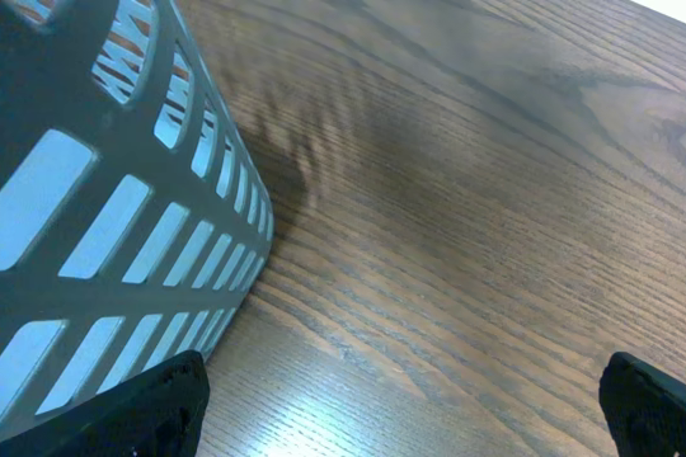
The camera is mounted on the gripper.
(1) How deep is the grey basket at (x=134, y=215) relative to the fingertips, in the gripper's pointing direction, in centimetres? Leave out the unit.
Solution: 1.9
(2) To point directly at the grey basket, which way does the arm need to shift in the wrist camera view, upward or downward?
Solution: up
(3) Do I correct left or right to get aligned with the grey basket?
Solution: left
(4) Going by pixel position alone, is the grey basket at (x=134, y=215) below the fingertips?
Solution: no
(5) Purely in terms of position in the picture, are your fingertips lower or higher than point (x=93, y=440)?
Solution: higher
